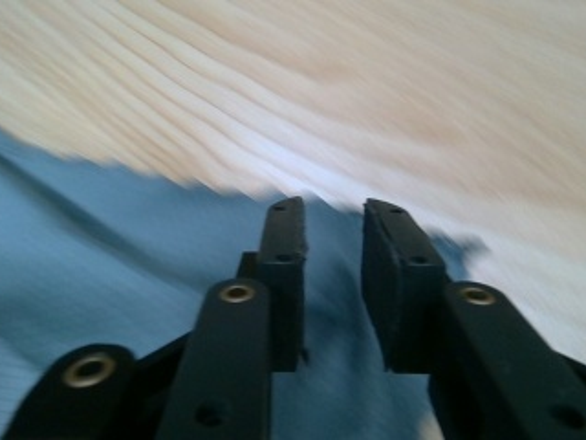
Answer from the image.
What's the distance from my viewpoint to the cloth at <50, 266>? No need to be exact.
Answer:
118mm
70mm — is pixel <75, 57> closer than that to the camera?
Answer:
No
Which is the far one, pixel <577, 136> or pixel <235, 286>?
Answer:
Pixel <577, 136>
How far from the camera would you say pixel <189, 197> is? No need to be exact.
Answer:
144mm
Pixel <407, 296> and pixel <101, 220>: which is further from the camera?
Answer:
Pixel <101, 220>
Give me the depth of pixel <579, 319>. No need to be exact.
Answer:
122mm
Give me the direct distance from the cloth at <50, 266> to pixel <579, 319>. No need to be exact.
Answer:
162mm
